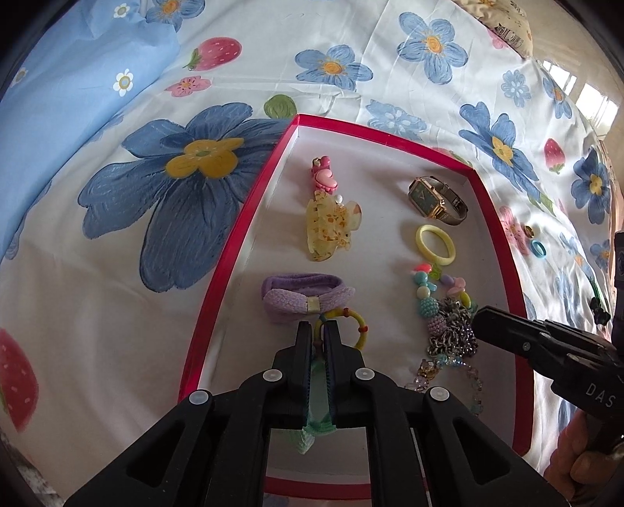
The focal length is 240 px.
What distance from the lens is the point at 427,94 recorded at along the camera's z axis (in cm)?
36.7

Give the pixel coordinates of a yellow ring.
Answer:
[422, 233]

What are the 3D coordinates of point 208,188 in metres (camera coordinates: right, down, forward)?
(-0.093, -0.069, 0.186)

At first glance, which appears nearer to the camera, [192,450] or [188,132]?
[192,450]

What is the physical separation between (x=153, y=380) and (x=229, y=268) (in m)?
0.09

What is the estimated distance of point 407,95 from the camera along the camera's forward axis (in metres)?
0.36

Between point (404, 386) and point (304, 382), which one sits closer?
point (304, 382)

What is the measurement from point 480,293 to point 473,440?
0.495 feet

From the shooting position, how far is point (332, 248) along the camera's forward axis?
15.8 cm

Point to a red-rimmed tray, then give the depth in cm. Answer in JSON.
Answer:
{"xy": [233, 249], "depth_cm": 12.9}

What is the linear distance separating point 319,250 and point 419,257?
0.263ft

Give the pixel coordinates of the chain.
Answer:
(452, 332)

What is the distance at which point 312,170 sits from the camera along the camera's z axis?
194 millimetres

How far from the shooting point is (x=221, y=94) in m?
0.28

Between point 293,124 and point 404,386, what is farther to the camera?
point 293,124

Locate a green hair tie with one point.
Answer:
(318, 390)

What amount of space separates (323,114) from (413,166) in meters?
0.16

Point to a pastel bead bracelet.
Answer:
(427, 304)

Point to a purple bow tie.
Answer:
[304, 300]

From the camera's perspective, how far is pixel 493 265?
173mm

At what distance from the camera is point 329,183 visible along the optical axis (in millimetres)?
183

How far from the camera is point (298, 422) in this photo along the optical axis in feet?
0.22

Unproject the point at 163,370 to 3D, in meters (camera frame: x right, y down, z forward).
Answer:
(-0.094, 0.064, 0.117)
